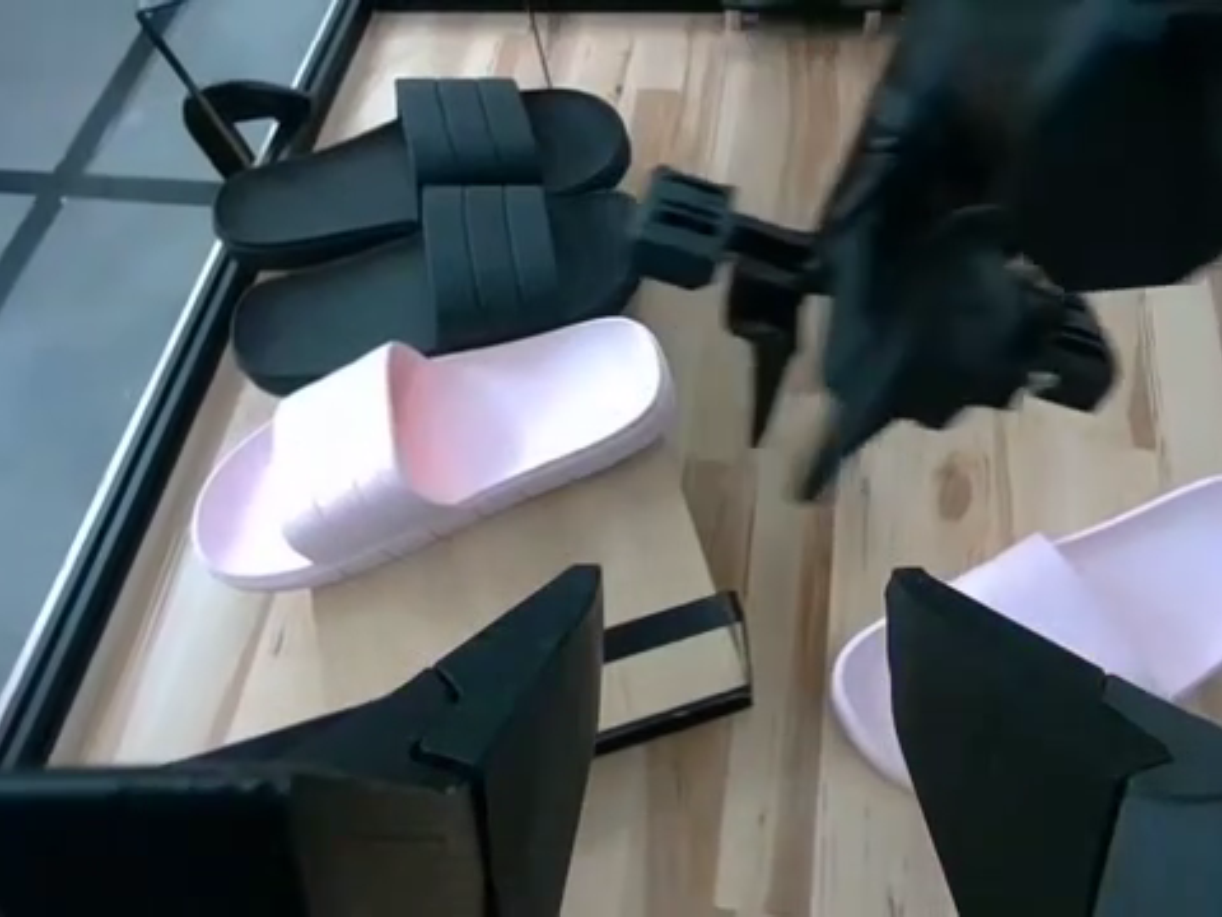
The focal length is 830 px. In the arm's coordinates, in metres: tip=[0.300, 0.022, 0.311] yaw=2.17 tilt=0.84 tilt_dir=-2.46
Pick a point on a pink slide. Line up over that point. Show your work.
Pink slide: pixel (418, 441)
Spot straight below the gripper: (772, 823)
Gap right in the picture ≈ -0.167 m
Gap up in the picture ≈ 0.171 m
Picture right, in the arm's axes = (cos(yaw), sin(yaw)) = (cos(2.17), sin(2.17)) = (-0.564, 0.826)
Picture up, in the arm's axes = (-sin(yaw), cos(yaw)) = (-0.826, -0.564)
Move = gap right · picture right + gap up · picture up = -0.167 · (-0.564, 0.826) + 0.171 · (-0.826, -0.564) = (-0.047, -0.234) m
Target = tip + move = (0.300, 0.022) + (-0.047, -0.234) = (0.253, -0.212) m
Distance to move = √((-0.047)² + (-0.234)²) = 0.239 m
Lined up to begin with (within 0.02 m)? 0.239 ≥ 0.02, so no
